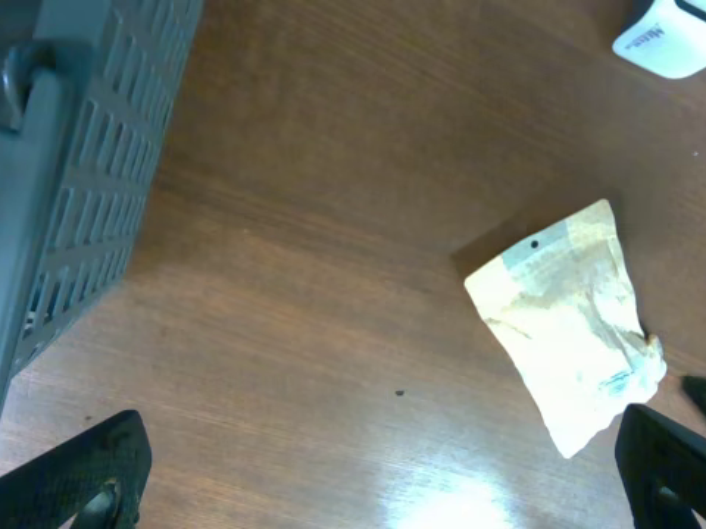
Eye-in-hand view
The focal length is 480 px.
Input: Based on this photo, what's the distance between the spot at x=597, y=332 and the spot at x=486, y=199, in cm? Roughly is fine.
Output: Approx. 17 cm
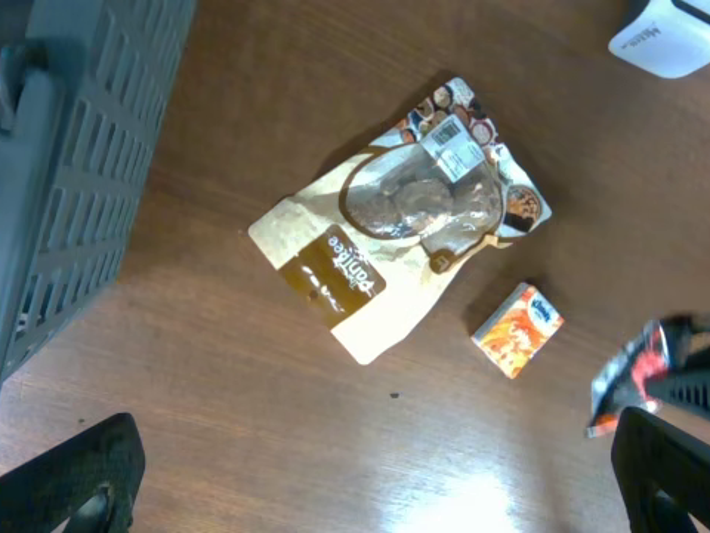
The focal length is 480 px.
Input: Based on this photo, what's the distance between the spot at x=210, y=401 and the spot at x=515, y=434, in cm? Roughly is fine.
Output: Approx. 30 cm
